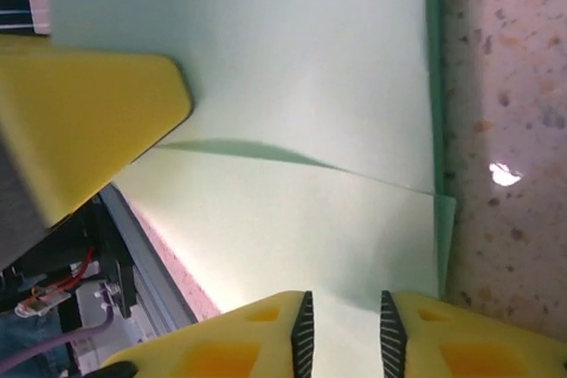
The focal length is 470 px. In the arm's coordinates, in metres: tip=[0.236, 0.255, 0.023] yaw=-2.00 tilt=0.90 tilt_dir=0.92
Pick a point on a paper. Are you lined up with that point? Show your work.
Paper: at (268, 30)
Spot straight below the gripper: (392, 289)
Offset right in the picture ≈ -0.036 m
Offset up in the picture ≈ 0.054 m
Picture right, in the arm's axes = (cos(yaw), sin(yaw)) = (cos(-2.00), sin(-2.00)) = (-0.416, -0.909)
Picture up, in the arm's axes = (-sin(yaw), cos(yaw)) = (0.909, -0.416)
Move = offset right × picture right + offset up × picture up = -0.036 × (-0.416, -0.909) + 0.054 × (0.909, -0.416) = (0.064, 0.010) m
Goal = tip + move = (0.236, 0.255) + (0.064, 0.010) = (0.300, 0.265) m
Length of the move = √(0.064² + 0.010²) = 0.065 m
Lined up (within 0.02 m)? 0.065 ≥ 0.02, so no
